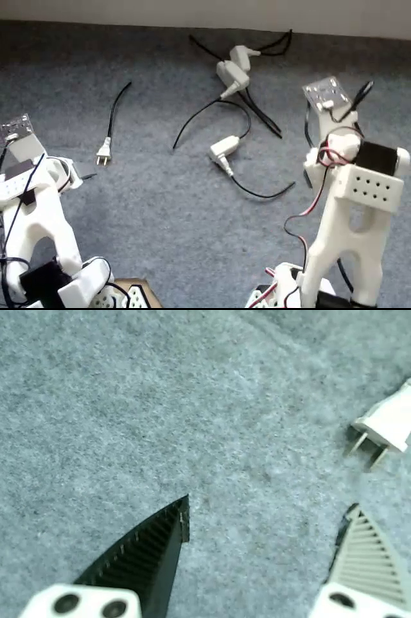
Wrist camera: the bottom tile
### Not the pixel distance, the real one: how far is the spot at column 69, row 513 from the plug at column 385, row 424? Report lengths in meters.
0.157 meters

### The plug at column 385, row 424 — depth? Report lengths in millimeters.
130 millimeters

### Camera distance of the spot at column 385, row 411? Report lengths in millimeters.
131 millimeters

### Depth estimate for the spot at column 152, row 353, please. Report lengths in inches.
5.6 inches

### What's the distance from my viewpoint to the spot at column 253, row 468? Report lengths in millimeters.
143 millimeters

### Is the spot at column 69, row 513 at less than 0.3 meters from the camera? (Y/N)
Y

